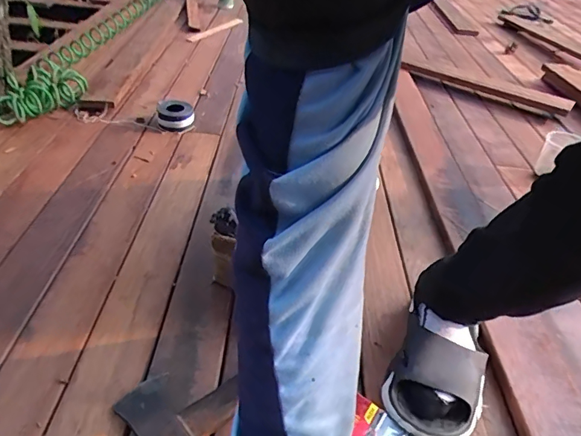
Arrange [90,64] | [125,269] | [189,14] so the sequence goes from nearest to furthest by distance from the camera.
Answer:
[125,269] → [90,64] → [189,14]

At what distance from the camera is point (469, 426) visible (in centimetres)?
52.6

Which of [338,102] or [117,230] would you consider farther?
[117,230]

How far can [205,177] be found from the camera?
884mm

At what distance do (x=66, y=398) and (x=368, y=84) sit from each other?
50.0 cm

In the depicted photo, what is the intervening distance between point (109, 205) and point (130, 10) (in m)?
1.078

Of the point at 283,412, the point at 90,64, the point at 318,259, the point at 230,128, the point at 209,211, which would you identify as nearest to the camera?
the point at 318,259

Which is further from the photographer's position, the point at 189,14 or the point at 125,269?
the point at 189,14

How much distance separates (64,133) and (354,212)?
0.925m

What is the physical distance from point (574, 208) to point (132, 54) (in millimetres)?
1239

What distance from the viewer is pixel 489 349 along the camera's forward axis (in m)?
0.623

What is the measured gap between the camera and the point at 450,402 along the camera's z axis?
530 mm

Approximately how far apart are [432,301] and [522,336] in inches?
6.44

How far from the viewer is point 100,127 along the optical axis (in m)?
0.995

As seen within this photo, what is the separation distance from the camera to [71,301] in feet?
2.010

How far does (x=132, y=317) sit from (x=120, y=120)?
1.947 ft

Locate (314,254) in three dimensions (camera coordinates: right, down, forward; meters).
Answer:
(0.013, 0.020, 0.236)

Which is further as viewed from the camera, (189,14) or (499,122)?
(189,14)

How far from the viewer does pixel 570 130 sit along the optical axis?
1248 millimetres

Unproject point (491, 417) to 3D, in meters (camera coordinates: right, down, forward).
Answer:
(0.246, 0.246, 0.562)

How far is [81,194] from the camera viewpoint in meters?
0.781

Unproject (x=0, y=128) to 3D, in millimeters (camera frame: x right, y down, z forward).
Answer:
(-643, -199, 917)

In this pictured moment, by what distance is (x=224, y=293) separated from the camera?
2.148 ft
